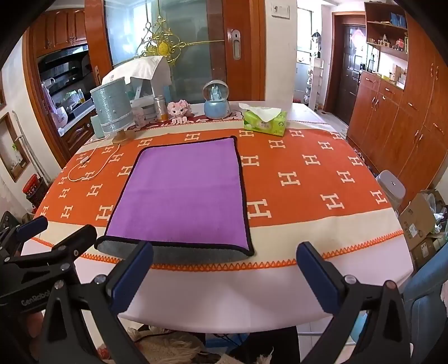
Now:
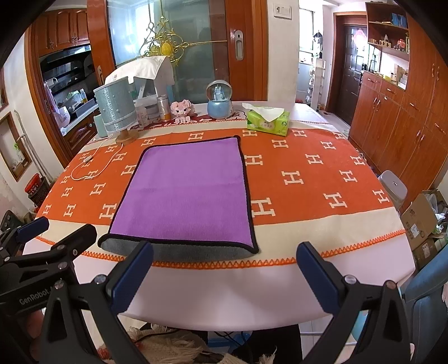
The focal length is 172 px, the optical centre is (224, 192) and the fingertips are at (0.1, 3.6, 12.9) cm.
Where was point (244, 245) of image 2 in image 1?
[240, 247]
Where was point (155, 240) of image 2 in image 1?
[152, 242]
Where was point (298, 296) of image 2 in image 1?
[294, 298]
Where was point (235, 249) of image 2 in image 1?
[230, 251]
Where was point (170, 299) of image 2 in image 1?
[167, 301]
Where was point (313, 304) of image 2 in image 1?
[313, 305]
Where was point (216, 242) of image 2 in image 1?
[212, 244]
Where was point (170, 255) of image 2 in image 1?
[168, 258]
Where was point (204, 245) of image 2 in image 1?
[199, 247]
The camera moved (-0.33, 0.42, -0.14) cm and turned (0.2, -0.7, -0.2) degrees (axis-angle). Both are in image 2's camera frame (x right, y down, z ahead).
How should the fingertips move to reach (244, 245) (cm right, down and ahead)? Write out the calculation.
Match in image 1: (240, 247)
Lens distortion: small
With the camera's turn undone = (240, 247) rotated by (-0.2, 0.7, 0.2) degrees = (242, 248)
Disparity in y = 248 - 245 = 3 px, too small to triangulate
Estimated depth ≈ 24.2 cm
Right of the camera ≈ 3.0 cm
Down from the camera ≈ 7.7 cm
Offset = (right, down, depth) - fingertips = (3.0, 7.7, 24.2) - (0.1, 3.6, 12.9) = (2.9, 4.1, 11.3) cm
Would the fingertips close on that exact spot? no
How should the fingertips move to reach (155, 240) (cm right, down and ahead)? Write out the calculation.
Match in image 1: (152, 242)
Lens distortion: small
With the camera's turn undone = (152, 242) rotated by (-0.2, 0.7, 0.2) degrees = (154, 242)
Disparity in y = 242 - 240 = 2 px, too small to triangulate
Estimated depth ≈ 26.7 cm
Right of the camera ≈ -11.7 cm
Down from the camera ≈ 8.1 cm
Offset = (right, down, depth) - fingertips = (-11.7, 8.1, 26.7) - (0.1, 3.6, 12.9) = (-11.8, 4.5, 13.8) cm
Would the fingertips close on that exact spot? no
